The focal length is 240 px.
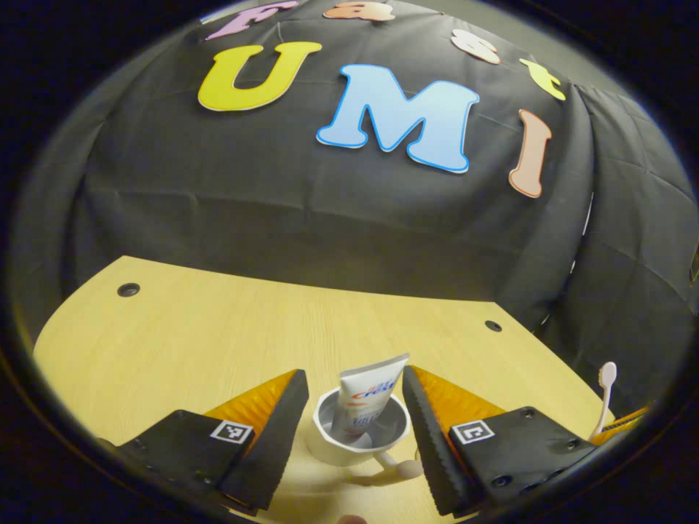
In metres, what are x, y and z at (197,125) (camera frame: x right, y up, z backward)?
(-0.369, 0.375, -0.376)

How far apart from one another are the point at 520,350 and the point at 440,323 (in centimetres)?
25.1

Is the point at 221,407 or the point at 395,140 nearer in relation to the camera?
the point at 221,407

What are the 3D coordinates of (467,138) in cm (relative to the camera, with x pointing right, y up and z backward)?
(29.0, 35.6, -45.4)

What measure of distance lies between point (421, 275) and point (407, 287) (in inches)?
2.08

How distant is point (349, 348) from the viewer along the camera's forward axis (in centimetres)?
38.8

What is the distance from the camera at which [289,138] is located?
0.44 meters

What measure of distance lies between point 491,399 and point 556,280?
620 mm

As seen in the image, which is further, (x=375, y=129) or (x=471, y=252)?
(x=471, y=252)

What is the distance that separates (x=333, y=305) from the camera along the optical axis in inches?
20.35

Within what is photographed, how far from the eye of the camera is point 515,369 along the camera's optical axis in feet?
1.22

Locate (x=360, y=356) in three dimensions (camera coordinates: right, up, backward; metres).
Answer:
(0.017, -0.185, -0.372)

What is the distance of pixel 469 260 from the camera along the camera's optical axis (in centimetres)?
60.8

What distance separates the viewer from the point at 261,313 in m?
0.42

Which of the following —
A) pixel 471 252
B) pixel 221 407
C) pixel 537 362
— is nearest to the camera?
pixel 221 407

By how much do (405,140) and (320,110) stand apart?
208 millimetres

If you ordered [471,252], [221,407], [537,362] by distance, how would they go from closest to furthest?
[221,407]
[537,362]
[471,252]

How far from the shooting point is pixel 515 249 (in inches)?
23.18

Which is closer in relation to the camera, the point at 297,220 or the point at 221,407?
the point at 221,407

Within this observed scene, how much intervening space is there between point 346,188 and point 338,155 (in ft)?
0.29

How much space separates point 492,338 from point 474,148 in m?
0.56

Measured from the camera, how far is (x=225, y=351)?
1.004ft

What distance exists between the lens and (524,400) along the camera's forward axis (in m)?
0.28
